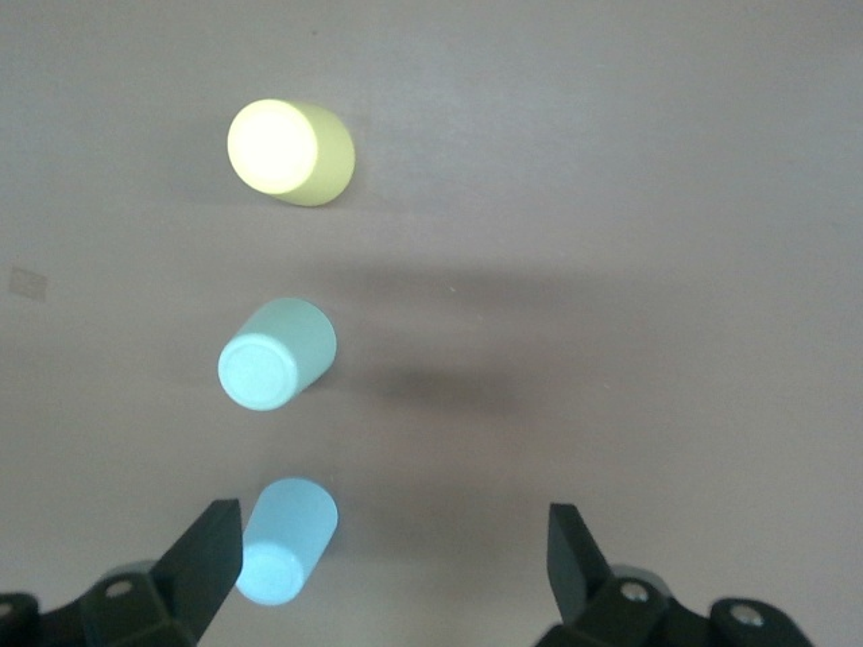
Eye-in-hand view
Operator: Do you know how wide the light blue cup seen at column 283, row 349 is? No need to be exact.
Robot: ~6 cm
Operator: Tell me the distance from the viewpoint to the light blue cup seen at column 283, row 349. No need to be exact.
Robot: ~35 cm
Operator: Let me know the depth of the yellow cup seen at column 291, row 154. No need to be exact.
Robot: ~32 cm
